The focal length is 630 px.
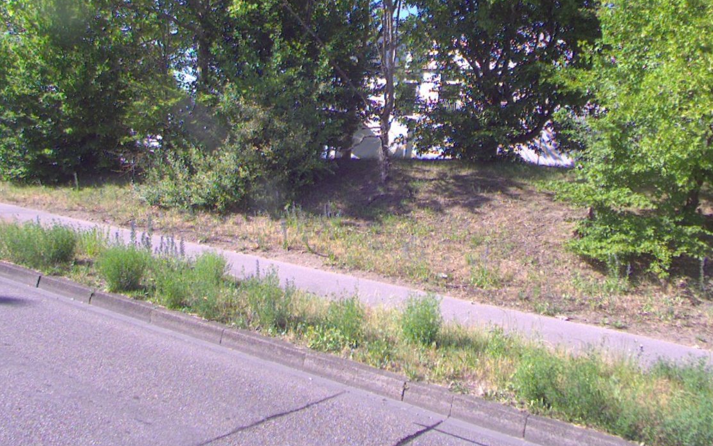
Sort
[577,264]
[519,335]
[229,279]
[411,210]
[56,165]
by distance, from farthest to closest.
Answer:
1. [56,165]
2. [411,210]
3. [577,264]
4. [229,279]
5. [519,335]

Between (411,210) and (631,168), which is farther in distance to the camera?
(411,210)

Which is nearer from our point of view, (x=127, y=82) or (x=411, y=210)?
(x=411, y=210)

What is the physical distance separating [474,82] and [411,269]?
6.76 metres

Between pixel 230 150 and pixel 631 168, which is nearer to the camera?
pixel 631 168

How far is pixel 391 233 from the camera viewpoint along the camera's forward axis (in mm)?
12184

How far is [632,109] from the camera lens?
939 centimetres

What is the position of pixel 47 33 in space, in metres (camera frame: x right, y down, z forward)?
(-7.88, -4.66, 15.89)

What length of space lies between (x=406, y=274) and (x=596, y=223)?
323 cm

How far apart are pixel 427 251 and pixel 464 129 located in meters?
5.12

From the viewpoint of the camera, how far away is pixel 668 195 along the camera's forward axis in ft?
35.1

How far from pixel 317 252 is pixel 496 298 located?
3.44 meters

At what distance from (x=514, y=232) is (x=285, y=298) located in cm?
574

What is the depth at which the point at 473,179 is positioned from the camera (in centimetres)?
1442

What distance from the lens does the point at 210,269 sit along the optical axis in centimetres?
679

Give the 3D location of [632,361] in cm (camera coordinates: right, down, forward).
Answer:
(261, 126, 613)

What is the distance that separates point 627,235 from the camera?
33.0 ft

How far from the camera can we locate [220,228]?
1291 cm

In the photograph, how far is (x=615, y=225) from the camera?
34.0 feet

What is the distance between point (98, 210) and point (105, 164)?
8.83 feet

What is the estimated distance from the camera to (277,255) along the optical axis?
11.4 meters

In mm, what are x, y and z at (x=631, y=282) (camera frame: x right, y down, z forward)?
(4104, 855, 9633)

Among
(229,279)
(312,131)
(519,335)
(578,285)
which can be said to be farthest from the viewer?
(312,131)
